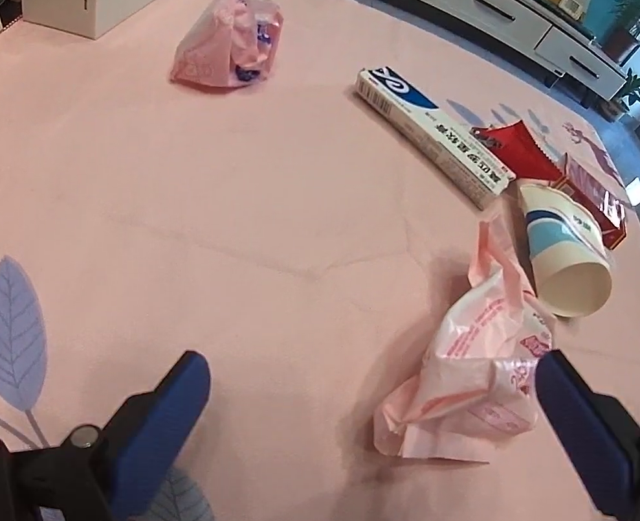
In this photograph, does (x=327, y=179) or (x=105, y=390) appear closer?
(x=105, y=390)

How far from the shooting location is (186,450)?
0.140 metres

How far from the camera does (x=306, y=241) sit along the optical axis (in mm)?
209

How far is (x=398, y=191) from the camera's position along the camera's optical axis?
252mm

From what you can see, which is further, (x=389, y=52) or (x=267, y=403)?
(x=389, y=52)

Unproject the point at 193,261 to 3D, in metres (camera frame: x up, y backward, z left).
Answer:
(-0.001, -0.183, 0.061)

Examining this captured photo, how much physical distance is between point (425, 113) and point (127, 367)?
0.832 feet

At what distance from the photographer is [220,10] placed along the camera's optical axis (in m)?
0.207

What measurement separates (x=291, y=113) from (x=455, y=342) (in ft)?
0.614

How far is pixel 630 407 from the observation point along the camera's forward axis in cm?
22.0

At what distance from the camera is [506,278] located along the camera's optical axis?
0.180 m

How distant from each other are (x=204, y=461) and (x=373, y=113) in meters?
0.259

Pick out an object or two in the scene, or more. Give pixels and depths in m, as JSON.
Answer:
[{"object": "small pink bag", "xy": [228, 41], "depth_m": 0.217}, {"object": "tipped paper cup", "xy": [565, 250], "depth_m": 0.216}, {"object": "crumpled pink plastic bag", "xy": [470, 383], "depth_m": 0.140}, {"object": "pink cloth-covered table", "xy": [141, 227], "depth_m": 0.183}, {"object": "red wrapper", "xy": [519, 149], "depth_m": 0.270}]

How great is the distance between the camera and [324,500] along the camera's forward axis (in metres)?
0.145

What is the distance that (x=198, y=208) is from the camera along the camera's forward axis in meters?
0.198

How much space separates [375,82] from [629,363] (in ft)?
1.003

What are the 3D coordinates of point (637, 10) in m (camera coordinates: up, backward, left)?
(1.453, -1.386, -1.785)

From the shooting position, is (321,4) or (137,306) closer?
(137,306)
